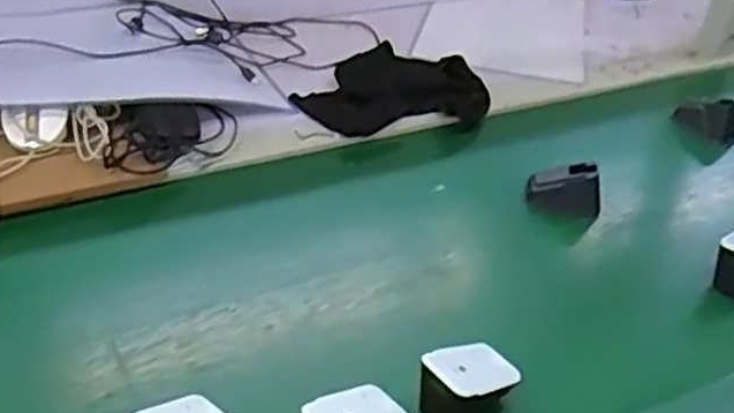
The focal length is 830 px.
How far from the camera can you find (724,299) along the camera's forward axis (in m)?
0.715

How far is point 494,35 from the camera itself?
1096 mm

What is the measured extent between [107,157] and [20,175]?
0.254ft

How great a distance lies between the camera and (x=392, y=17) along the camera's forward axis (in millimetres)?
1104

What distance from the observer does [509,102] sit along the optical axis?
0.960 metres

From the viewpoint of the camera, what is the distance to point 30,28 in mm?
911

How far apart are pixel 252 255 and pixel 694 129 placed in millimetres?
526

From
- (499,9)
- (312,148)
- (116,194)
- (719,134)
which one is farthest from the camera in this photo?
(499,9)

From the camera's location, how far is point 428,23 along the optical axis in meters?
1.101

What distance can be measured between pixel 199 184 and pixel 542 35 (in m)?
0.544

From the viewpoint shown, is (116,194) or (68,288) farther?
(116,194)

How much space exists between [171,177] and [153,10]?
11.20 inches

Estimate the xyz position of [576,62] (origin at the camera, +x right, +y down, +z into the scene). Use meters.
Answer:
(0.260, -0.178, 1.046)

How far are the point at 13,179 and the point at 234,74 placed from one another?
28.4 centimetres

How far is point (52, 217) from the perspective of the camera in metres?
0.717

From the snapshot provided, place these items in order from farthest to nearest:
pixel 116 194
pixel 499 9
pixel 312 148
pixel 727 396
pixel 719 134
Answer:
1. pixel 499 9
2. pixel 719 134
3. pixel 312 148
4. pixel 116 194
5. pixel 727 396

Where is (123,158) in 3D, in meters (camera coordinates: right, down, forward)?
(-0.220, -0.043, 0.740)

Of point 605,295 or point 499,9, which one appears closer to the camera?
point 605,295

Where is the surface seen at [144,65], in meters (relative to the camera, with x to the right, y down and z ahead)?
(-0.235, -0.149, 0.867)

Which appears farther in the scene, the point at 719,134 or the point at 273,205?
the point at 719,134

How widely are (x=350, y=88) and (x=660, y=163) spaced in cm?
34.9

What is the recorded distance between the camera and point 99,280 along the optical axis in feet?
2.075

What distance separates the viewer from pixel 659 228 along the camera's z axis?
2.927 ft
